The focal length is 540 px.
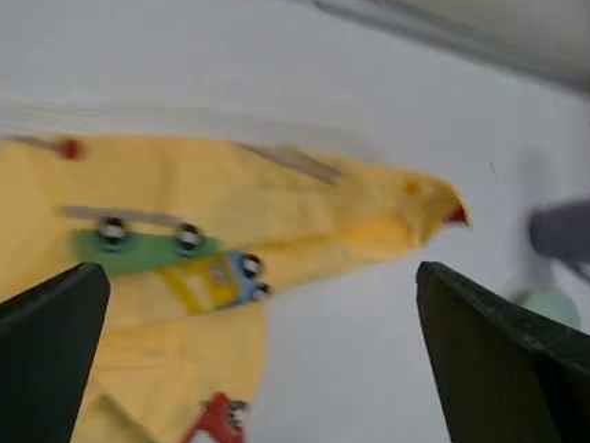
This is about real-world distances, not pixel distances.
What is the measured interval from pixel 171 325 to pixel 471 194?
1.208ft

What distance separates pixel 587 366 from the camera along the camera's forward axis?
2.99 inches

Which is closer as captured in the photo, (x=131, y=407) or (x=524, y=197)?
(x=131, y=407)

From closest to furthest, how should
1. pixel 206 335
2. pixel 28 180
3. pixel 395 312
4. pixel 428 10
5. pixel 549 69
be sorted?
pixel 28 180 < pixel 206 335 < pixel 395 312 < pixel 428 10 < pixel 549 69

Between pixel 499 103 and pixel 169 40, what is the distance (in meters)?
0.408

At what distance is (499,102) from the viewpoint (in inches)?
24.45

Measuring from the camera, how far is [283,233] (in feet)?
1.257

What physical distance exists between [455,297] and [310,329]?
0.319 meters

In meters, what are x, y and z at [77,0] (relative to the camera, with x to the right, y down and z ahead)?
(-0.138, -0.140, 0.333)

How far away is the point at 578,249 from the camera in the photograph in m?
0.605

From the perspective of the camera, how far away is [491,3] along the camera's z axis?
1.740 ft

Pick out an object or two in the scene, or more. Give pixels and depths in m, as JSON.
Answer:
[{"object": "bare table", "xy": [372, 330], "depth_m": 0.473}, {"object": "cloth", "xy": [180, 330], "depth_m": 0.343}]

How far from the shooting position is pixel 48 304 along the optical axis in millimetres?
112

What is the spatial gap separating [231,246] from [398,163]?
21.9cm

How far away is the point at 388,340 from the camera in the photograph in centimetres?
48.5

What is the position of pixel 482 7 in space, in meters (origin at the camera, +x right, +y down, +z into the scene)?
(0.187, -0.215, 0.540)

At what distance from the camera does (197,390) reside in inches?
13.77

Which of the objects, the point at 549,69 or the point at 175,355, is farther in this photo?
the point at 549,69
